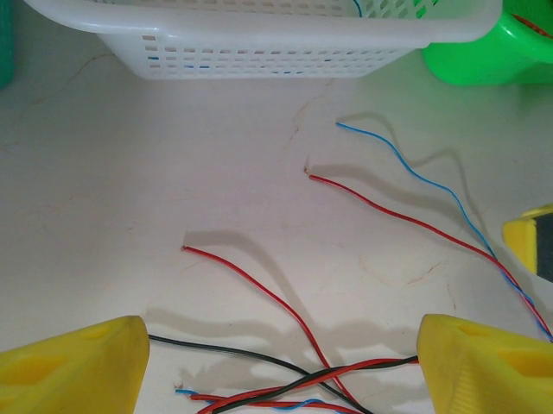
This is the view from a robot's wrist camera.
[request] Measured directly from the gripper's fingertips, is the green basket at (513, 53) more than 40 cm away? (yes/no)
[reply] No.
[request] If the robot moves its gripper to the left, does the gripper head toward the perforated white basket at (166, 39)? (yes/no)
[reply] Yes.
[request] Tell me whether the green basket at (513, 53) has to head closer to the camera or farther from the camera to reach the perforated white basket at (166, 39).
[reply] Closer.
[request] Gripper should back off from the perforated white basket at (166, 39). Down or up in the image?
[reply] Down.
